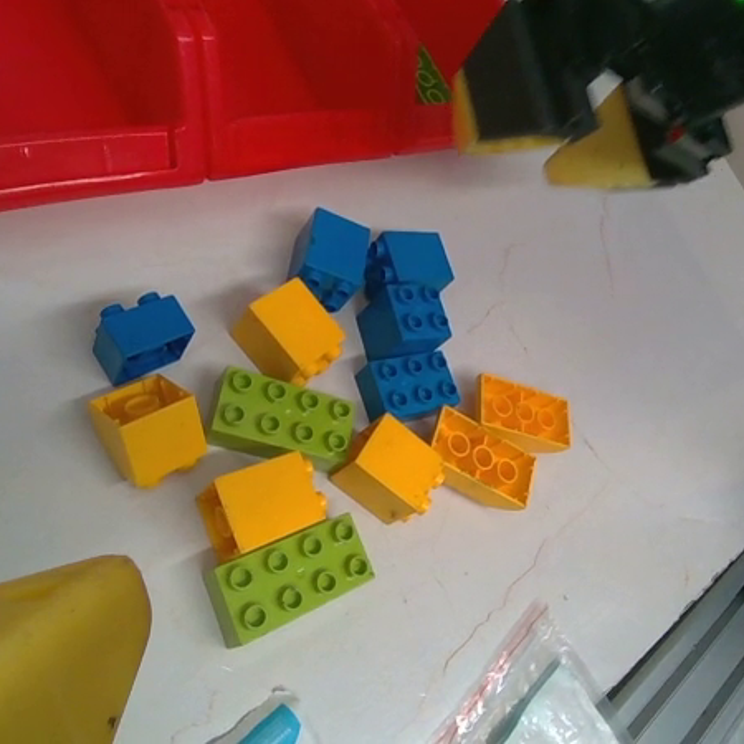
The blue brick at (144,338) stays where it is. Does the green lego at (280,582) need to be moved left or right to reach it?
left

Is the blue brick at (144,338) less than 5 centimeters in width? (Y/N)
Y.

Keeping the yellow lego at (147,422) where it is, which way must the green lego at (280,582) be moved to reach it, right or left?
left

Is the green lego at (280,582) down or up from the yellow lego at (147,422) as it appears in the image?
down

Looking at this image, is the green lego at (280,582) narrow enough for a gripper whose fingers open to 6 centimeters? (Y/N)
Y.

